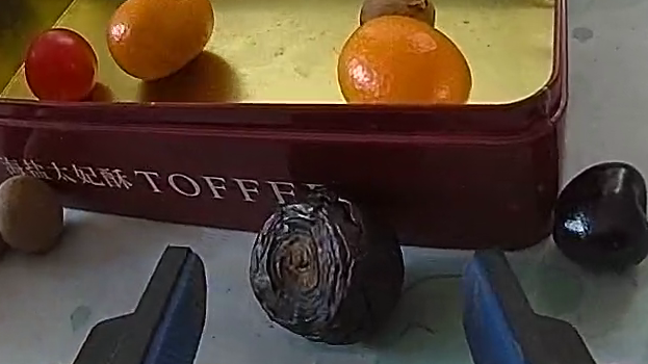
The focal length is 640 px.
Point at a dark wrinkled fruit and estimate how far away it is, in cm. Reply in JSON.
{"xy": [327, 268], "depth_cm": 14.0}
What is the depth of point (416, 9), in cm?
21.6
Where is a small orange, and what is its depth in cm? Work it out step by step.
Pixel: (396, 57)
Endpoints: (338, 58), (466, 60)
Size in pixels = √((466 − 338)² + (60 − 58)²) = 128 px
True size ≈ 3.8 cm
Depth = focal length × true size / size in pixels = 640 × 3.8 / 128 = 19.0 cm
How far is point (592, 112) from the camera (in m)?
0.190
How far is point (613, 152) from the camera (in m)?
0.176
